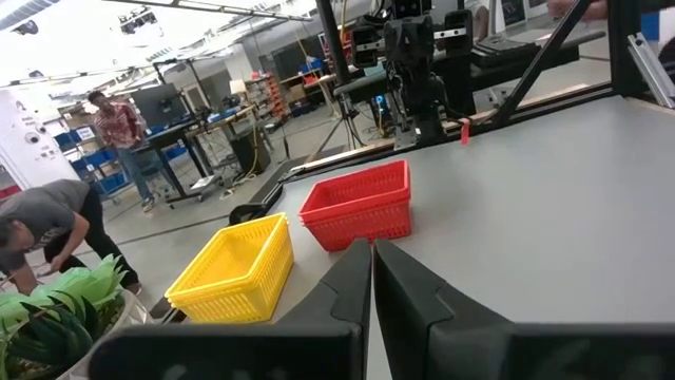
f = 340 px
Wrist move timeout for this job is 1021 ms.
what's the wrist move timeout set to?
1021 ms
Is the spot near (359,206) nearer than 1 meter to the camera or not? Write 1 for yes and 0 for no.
1
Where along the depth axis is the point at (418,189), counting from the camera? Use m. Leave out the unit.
0.600
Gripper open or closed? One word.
Closed
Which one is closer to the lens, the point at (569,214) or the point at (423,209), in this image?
point at (569,214)
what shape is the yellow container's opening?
Roughly rectangular
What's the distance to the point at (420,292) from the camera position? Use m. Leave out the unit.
0.069
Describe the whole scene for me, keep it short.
A dark gripper points out over a light grey work surface with red and yellow plastic baskets near its left side. A leafy green plant sits at the lower left, and a robot arm is mounted at the far edge of the table. Behind it is a busy workshop with people, desks and shelves of bins.
